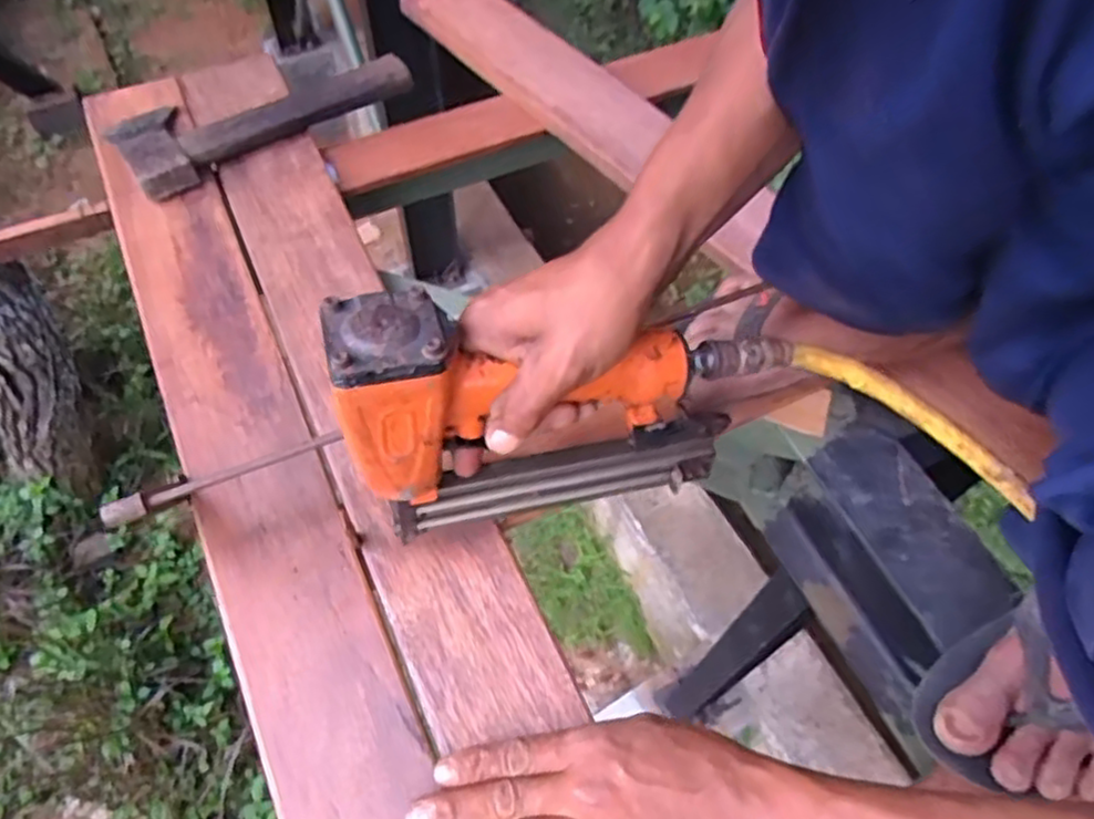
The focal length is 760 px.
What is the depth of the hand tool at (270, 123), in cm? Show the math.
Edge pixels: (132, 172), (394, 55)
True size parallel to the image plane ≈ 26.5 cm
Size in pixels = √((394 − 132)² + (172 − 55)²) = 287 px
Depth = focal length × true size / size in pixels = 760 × 26.5 / 287 = 70.2 cm
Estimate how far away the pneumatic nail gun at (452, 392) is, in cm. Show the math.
Edge pixels: (338, 419), (725, 419)
True size parallel to the image plane ≈ 22.3 cm
Size in pixels = 725 − 338 = 387 px
Depth = focal length × true size / size in pixels = 760 × 22.3 / 387 = 43.8 cm
